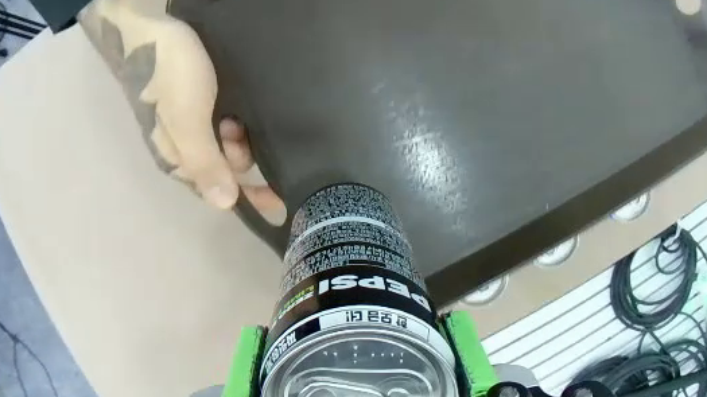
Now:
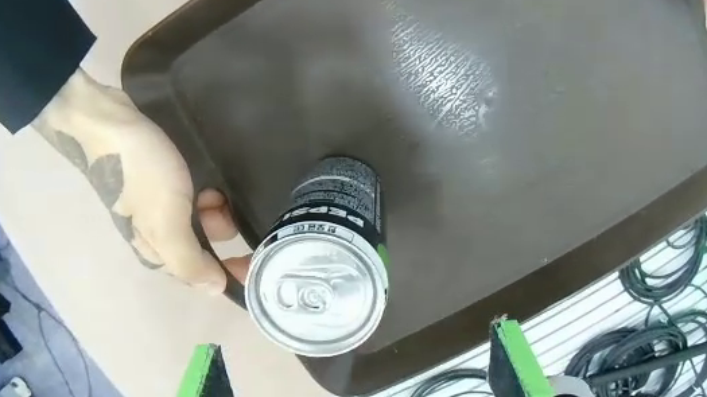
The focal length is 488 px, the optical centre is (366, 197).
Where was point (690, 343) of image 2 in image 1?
[683, 373]
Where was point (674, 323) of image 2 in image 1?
[666, 351]
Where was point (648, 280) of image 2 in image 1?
[640, 307]
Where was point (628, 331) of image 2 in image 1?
[621, 359]
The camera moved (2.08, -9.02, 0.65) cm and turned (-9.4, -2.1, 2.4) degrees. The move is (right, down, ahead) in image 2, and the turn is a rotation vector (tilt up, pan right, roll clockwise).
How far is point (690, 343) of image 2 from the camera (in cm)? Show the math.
In image 1: (683, 373)
Lens distortion: too large to triangulate
Estimated depth ≈ 72.1 cm
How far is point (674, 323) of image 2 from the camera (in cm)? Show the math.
In image 1: (666, 351)
Lens distortion: too large to triangulate
Estimated depth ≈ 70.5 cm
